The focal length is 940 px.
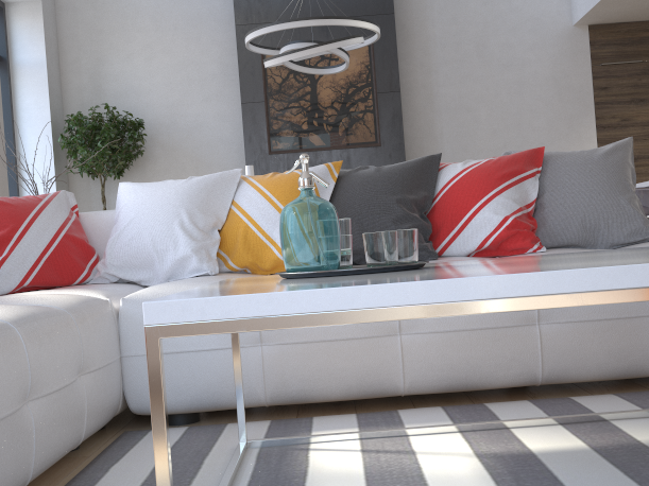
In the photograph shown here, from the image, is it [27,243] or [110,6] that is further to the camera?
[110,6]

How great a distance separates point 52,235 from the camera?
11.2ft

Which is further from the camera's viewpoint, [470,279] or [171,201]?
[171,201]

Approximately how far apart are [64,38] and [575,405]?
7718 mm

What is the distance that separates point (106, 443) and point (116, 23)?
23.6 ft

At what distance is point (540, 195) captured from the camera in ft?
11.6

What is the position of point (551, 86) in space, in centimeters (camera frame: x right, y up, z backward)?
(221, 152, -915)

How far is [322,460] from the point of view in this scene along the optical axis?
218 centimetres

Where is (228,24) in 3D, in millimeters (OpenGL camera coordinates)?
(-928, 2120, -9182)

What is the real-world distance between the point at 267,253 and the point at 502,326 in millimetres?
977

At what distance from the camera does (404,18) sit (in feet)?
30.1

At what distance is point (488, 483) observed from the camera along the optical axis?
6.10 feet

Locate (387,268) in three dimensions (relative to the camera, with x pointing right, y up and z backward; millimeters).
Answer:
(125, -52, -1876)

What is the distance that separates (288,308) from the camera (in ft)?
4.32

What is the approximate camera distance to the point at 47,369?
2059 millimetres

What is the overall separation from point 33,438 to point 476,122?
767cm

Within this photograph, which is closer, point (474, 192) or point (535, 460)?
point (535, 460)

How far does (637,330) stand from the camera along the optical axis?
9.07 ft

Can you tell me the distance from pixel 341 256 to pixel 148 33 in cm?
760

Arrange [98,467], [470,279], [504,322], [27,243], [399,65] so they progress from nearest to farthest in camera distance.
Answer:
[470,279], [98,467], [504,322], [27,243], [399,65]

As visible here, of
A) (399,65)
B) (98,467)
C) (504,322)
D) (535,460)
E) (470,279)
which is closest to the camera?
(470,279)

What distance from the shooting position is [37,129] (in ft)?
28.6

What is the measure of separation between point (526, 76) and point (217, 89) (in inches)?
118
